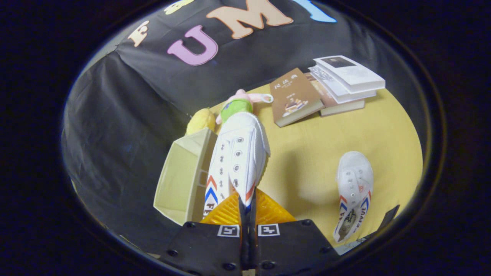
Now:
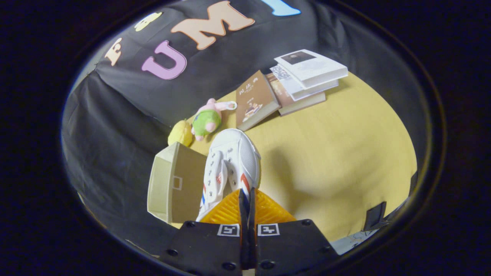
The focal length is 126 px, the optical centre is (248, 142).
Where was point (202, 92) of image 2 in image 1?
[230, 82]
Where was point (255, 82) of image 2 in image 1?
[294, 78]
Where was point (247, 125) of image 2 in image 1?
[286, 121]
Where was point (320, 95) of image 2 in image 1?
[360, 102]
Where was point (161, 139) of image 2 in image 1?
[177, 126]
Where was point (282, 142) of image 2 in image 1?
[323, 143]
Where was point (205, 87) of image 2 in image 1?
[233, 77]
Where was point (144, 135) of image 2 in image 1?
[159, 120]
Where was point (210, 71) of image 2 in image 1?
[242, 61]
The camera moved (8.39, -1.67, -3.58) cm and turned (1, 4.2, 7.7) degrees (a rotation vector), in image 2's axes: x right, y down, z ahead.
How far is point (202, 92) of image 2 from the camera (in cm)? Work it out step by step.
Match in image 1: (230, 82)
Lens distortion: too large to triangulate
Depth: about 77.0 cm
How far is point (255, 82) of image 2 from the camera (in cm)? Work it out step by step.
Match in image 1: (294, 78)
Lens distortion: too large to triangulate
Depth: about 47.0 cm
